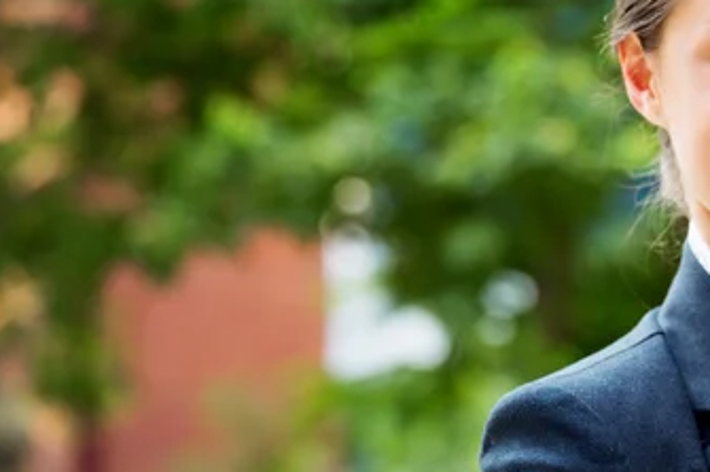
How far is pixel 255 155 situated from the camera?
13025 mm

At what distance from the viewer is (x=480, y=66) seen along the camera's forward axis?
12663 mm

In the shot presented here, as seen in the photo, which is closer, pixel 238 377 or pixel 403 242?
pixel 403 242

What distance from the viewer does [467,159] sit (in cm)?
1193

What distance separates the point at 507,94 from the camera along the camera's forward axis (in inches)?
468

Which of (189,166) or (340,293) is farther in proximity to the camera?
(340,293)

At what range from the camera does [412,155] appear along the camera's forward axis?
12567mm

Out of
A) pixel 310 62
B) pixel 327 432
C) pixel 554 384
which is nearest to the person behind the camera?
pixel 554 384

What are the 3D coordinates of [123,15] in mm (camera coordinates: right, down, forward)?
(-1061, -1013, 14848)

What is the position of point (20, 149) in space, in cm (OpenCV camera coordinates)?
(-161, -42, 1552)

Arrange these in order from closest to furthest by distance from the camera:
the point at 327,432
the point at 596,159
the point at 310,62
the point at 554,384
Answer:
the point at 554,384, the point at 596,159, the point at 310,62, the point at 327,432

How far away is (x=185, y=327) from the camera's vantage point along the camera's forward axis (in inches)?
1119

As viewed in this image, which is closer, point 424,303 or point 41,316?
point 424,303

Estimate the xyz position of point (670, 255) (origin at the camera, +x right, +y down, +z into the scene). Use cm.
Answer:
(37, 2, 373)

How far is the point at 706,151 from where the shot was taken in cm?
253

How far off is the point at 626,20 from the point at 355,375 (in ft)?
38.2

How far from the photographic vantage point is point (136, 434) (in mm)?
27245

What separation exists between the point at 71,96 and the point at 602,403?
13713 millimetres

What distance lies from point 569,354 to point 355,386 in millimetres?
2067

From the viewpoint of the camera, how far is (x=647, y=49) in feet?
8.86

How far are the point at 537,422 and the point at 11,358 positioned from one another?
15161 mm

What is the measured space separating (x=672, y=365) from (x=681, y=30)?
0.88 ft

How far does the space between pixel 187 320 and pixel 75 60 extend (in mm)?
13103
